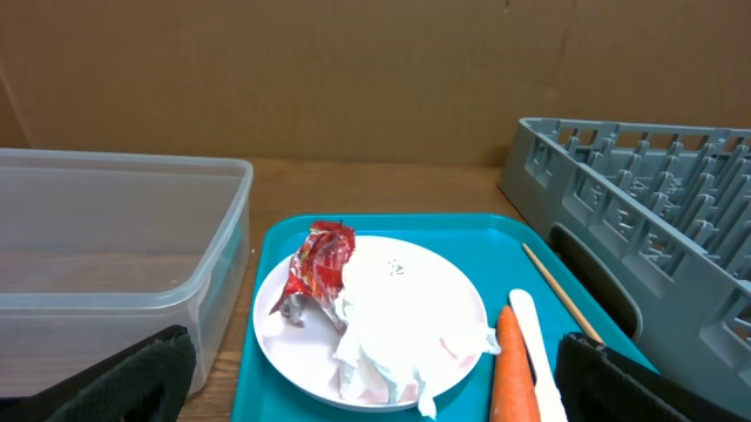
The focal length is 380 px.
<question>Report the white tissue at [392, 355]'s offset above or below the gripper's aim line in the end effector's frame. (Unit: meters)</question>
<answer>0.116 meters down</answer>
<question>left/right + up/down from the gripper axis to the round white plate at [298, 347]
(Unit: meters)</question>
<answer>0.058 meters to the left, 0.145 meters down</answer>
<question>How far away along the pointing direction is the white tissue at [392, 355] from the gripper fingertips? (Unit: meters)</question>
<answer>0.107 meters</answer>
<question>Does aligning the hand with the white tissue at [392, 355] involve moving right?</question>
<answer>Yes</answer>
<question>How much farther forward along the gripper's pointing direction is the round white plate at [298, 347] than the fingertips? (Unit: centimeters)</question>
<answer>14.1 centimeters</answer>
